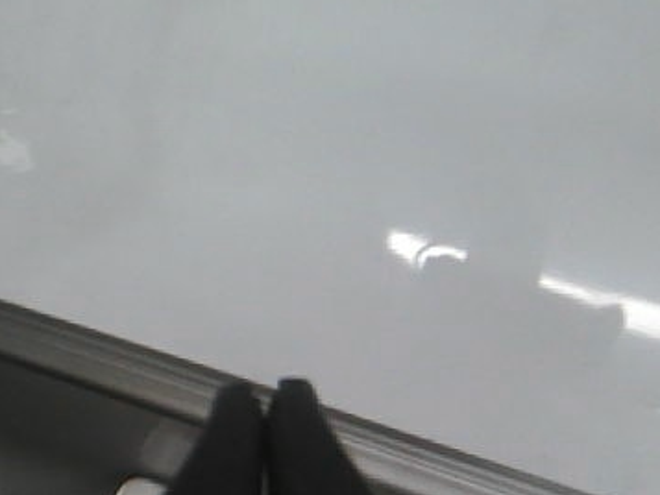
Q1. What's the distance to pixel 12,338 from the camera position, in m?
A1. 0.321m

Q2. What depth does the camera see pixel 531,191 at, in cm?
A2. 28.5cm

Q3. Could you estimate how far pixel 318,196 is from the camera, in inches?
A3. 11.8in

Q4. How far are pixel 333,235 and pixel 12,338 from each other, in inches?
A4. 4.9in

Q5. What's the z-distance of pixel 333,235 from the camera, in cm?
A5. 29.8cm

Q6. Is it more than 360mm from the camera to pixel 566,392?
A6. No

